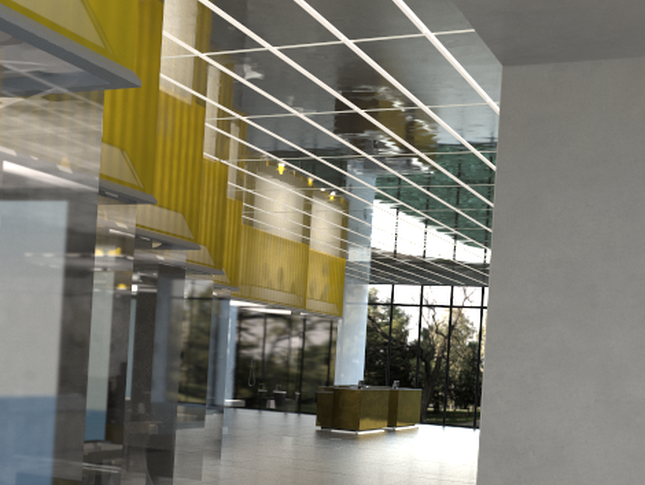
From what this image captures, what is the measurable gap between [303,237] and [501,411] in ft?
75.1

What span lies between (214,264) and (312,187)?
12.7 ft

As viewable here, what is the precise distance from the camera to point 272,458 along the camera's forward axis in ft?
92.8

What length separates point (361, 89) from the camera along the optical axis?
16221 mm

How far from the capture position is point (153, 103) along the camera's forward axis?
1209 centimetres

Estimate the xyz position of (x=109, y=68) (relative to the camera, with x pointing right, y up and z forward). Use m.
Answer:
(-1.14, 0.96, 6.47)

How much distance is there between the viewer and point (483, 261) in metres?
40.8

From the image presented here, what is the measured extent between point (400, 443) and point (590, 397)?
2625 centimetres

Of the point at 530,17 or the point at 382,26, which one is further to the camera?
the point at 382,26

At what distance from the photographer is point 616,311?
12199 millimetres

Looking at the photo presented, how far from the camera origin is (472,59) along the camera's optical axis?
14.7 metres

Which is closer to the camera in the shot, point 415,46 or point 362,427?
point 415,46

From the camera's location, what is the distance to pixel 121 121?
11.4 m

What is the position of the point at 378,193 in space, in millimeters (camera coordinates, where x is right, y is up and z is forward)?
(1049, 989, 25679)

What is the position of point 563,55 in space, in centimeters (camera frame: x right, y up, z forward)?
(215, 172, 1235)

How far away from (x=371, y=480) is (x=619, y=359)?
13.3 meters

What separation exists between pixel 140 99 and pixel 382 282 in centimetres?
4109

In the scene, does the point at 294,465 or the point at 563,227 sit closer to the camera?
the point at 563,227

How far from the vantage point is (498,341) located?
12.5m

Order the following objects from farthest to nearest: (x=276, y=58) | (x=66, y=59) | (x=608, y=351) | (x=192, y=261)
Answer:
(x=192, y=261) → (x=276, y=58) → (x=608, y=351) → (x=66, y=59)

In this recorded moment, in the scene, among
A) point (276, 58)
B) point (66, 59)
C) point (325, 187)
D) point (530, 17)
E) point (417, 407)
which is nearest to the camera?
point (66, 59)

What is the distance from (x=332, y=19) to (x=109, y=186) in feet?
10.7

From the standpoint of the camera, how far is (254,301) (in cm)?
3282
